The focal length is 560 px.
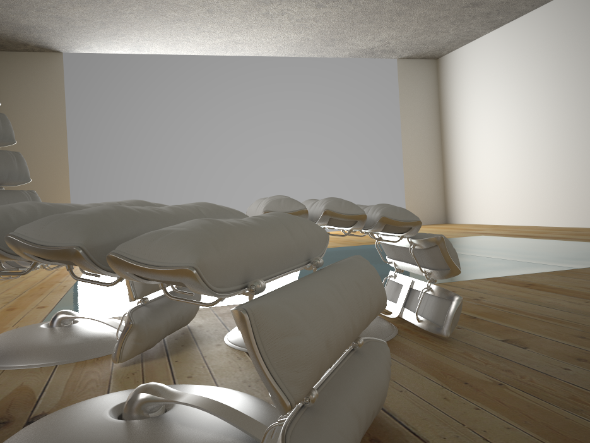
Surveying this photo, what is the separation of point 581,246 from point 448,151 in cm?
440

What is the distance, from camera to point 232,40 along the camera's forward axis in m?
6.73

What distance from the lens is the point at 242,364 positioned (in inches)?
58.1

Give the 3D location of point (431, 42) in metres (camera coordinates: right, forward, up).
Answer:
(1.81, 7.31, 2.37)

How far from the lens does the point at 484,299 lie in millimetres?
2183

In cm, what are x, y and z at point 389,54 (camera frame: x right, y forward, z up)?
(134, 784, 236)

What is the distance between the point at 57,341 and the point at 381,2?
5101mm

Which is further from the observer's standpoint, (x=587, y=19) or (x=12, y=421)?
(x=587, y=19)

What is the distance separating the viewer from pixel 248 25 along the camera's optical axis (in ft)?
20.4

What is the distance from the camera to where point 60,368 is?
1545 millimetres

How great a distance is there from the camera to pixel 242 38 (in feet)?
21.9

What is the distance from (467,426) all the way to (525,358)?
18.4 inches

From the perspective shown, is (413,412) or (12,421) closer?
(413,412)

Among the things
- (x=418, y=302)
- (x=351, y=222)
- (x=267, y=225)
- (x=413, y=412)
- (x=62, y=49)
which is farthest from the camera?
(x=62, y=49)

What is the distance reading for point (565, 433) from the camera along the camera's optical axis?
37.8 inches

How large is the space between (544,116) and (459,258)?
3.40 metres

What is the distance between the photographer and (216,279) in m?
0.68

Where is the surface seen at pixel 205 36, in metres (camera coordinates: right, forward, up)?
(-1.06, 6.54, 2.18)

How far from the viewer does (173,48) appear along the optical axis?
695 cm

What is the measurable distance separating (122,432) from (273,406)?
1.07 ft

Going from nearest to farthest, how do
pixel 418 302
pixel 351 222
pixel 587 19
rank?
pixel 351 222, pixel 418 302, pixel 587 19

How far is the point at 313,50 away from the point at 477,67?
2176 millimetres

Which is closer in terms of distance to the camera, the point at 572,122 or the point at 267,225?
the point at 267,225
